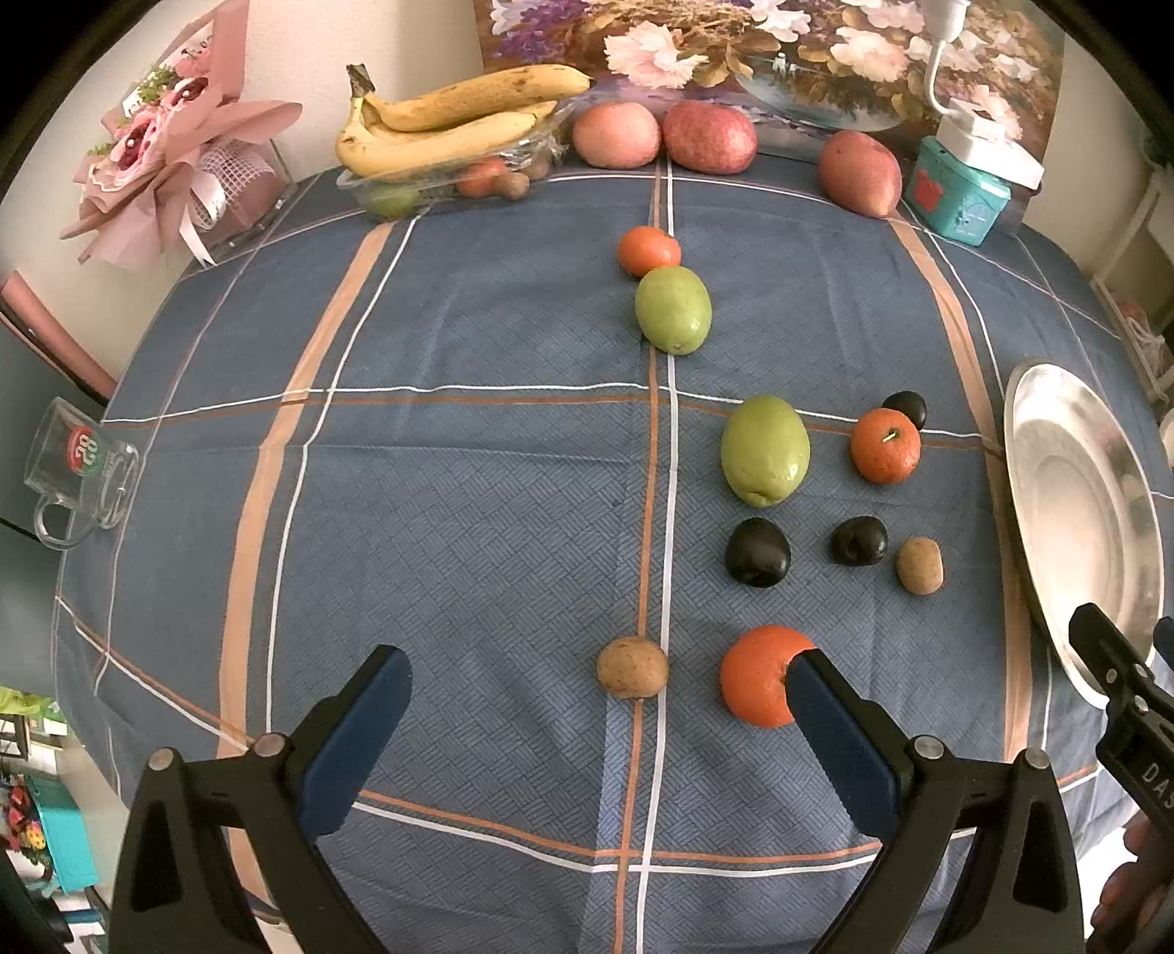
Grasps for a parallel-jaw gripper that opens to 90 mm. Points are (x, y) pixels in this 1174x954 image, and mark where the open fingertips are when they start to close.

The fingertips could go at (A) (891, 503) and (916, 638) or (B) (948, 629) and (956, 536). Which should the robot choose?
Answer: A

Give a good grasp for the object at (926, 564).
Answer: [[912, 517], [914, 622]]

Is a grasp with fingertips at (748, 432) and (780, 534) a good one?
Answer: No

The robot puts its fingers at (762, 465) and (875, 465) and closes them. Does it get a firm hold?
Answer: No

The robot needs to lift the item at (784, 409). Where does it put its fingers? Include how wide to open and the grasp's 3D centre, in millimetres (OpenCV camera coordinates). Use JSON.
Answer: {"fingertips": [[695, 464], [815, 454]], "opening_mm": 59, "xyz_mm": [74, -25, 193]}

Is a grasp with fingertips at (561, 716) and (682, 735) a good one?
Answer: No

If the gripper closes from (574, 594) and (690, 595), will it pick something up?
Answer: No

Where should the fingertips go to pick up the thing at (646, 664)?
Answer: [[572, 667], [691, 666]]

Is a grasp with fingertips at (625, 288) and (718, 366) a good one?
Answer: Yes

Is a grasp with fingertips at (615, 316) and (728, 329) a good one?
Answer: Yes

